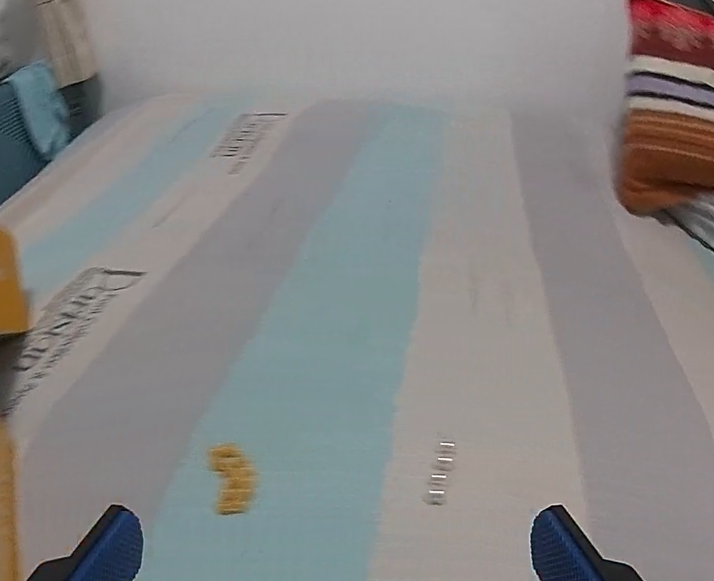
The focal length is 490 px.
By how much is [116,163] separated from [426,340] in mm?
763

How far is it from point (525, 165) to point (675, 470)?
24.77 inches

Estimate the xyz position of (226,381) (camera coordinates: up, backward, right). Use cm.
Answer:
(-7.6, -40.0, -11.2)

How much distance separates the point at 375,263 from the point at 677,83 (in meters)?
0.607

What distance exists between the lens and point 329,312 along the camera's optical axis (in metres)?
0.486

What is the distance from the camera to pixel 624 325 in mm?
478

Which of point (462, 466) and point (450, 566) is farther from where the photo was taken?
point (462, 466)

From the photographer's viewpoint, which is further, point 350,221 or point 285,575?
point 350,221

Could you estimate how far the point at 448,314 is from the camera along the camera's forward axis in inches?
19.07

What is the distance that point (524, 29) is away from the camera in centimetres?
93.9

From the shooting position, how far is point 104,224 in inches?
26.94

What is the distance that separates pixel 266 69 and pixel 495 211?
712 mm

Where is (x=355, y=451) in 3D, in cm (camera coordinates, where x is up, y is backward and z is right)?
(-11.6, -33.7, -0.1)

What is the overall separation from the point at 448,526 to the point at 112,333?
37.9cm

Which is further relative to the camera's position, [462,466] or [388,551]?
[462,466]

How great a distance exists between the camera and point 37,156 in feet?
3.196

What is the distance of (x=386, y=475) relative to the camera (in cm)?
31.9

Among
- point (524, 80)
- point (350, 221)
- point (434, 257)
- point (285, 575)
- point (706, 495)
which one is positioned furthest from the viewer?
point (524, 80)

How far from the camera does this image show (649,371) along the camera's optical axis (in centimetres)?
41.5

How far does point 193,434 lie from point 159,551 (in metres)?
0.103

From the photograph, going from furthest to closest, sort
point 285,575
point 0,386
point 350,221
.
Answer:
1. point 350,221
2. point 0,386
3. point 285,575

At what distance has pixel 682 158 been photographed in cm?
61.7

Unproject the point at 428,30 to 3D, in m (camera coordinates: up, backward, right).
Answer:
(0.597, -0.981, 0.163)
